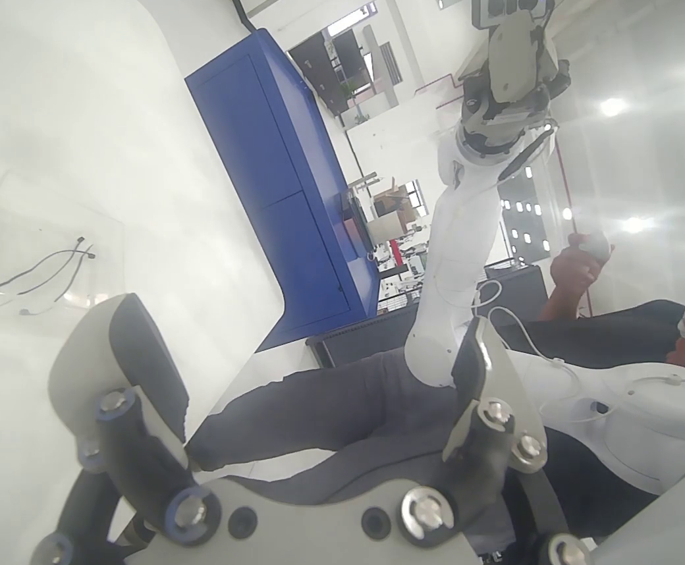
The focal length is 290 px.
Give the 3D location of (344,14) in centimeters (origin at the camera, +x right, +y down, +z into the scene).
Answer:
(-2.0, -306.9, 365.0)

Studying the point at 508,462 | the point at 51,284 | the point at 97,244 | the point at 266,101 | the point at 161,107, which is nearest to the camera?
the point at 508,462

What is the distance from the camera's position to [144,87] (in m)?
0.43

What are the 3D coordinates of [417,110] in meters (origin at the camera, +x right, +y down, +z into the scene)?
(1.035, -2.444, 4.575)

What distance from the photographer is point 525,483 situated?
80 mm

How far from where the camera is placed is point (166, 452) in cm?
6.4

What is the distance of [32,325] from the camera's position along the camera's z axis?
0.638ft

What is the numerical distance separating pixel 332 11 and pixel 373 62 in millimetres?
827

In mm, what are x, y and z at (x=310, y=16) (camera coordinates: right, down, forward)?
(-404, -3030, 3591)

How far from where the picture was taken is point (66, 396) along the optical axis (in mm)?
67

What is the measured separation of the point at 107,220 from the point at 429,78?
5.25 m

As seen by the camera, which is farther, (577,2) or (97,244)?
(577,2)

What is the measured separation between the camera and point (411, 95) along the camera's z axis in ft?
15.04

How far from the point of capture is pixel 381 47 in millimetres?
4184

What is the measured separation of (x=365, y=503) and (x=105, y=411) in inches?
2.55

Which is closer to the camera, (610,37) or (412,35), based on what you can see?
(610,37)

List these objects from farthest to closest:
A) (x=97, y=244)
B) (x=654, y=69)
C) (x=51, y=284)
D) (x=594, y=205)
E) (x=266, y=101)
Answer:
(x=594, y=205) → (x=654, y=69) → (x=266, y=101) → (x=97, y=244) → (x=51, y=284)

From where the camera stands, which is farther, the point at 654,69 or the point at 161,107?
the point at 654,69

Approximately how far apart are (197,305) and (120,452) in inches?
13.73

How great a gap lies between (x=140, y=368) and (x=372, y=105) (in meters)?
5.11

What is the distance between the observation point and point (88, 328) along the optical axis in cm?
7.6

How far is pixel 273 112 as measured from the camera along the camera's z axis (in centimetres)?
61.0

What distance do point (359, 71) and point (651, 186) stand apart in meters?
3.44
